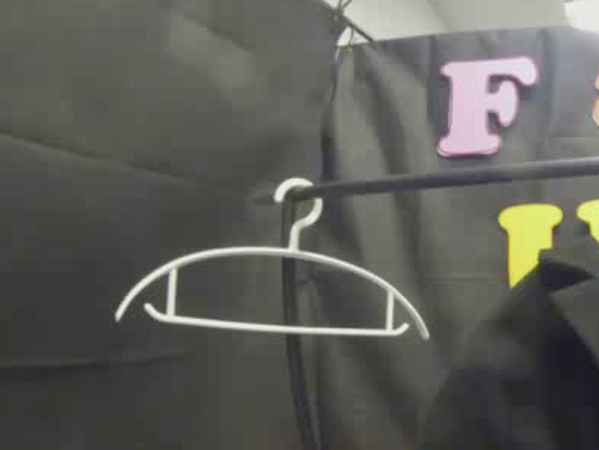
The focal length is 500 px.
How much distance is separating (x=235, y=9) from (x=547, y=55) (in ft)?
3.00

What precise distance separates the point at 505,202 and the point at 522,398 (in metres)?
0.93

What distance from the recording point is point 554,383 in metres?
0.29

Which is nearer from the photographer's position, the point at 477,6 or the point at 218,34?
the point at 218,34

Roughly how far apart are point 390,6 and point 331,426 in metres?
2.31

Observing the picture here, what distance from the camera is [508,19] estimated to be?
2.94 m

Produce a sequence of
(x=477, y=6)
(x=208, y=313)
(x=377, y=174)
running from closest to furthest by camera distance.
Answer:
(x=208, y=313), (x=377, y=174), (x=477, y=6)

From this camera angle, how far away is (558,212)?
40.88 inches

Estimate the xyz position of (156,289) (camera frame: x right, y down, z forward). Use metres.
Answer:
(-0.325, 0.147, 1.027)

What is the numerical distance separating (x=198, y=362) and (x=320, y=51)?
1.09 meters

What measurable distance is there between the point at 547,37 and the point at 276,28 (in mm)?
818

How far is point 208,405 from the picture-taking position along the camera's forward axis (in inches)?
41.71

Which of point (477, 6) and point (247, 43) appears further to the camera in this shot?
point (477, 6)

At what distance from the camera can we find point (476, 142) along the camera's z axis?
1.24m

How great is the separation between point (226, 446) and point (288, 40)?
1.23 meters

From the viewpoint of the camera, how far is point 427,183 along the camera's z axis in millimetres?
508

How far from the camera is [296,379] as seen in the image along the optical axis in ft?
2.09

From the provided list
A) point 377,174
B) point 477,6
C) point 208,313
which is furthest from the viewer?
point 477,6

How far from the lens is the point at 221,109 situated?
46.68 inches

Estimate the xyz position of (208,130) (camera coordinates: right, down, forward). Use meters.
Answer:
(-0.235, -0.241, 1.146)

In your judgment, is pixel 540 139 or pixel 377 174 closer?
pixel 540 139

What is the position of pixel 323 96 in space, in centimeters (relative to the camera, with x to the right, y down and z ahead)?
(5.5, -44.7, 150.5)

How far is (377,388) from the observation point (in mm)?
1171
